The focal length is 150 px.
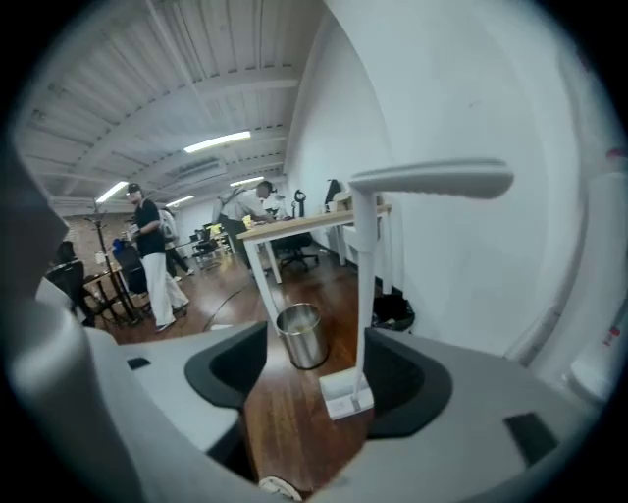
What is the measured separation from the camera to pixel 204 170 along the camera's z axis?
11.279ft

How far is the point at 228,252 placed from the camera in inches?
184.16

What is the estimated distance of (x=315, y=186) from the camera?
2415mm

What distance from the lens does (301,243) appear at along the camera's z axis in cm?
223.9

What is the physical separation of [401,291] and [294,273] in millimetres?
1403

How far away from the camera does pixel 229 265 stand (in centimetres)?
321.8

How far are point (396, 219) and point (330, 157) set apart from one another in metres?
1.180

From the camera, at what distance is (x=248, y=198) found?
1.843m

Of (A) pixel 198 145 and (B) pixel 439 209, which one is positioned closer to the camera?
(B) pixel 439 209

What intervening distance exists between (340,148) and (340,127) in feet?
0.705

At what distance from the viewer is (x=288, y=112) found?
2388 mm

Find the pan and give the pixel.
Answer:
(348,393)

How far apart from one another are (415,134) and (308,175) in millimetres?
2494

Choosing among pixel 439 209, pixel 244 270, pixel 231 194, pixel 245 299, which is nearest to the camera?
pixel 439 209

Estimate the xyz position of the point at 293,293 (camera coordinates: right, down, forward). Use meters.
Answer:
(-0.202, 0.467, 1.541)

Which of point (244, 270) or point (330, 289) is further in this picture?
point (244, 270)

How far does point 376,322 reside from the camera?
1.902 ft

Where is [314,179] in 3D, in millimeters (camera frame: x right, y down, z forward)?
(29, -1195, 2372)
